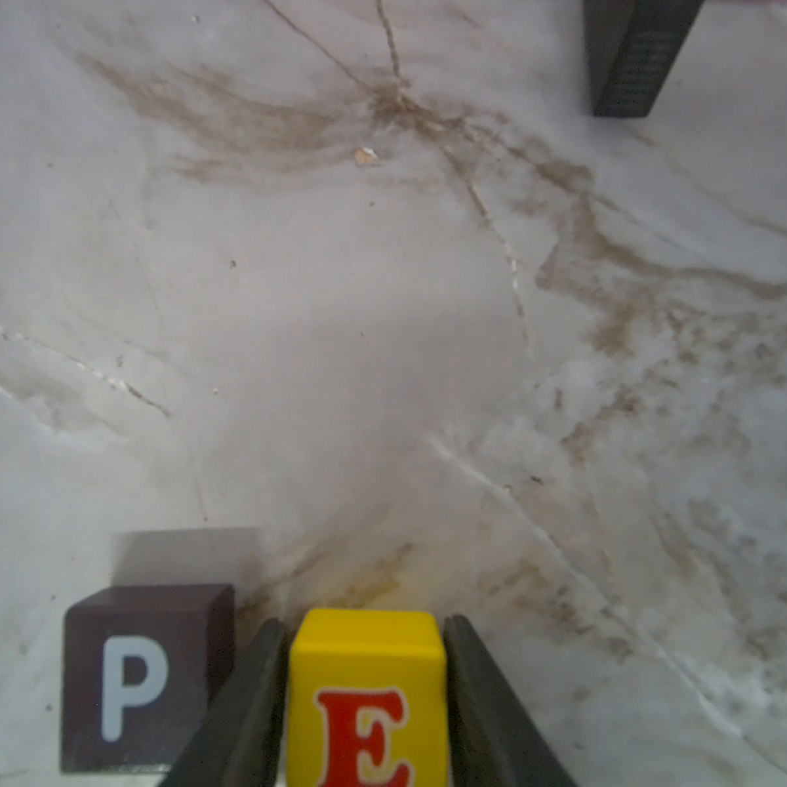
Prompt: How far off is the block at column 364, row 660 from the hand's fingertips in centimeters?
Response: About 1.5cm

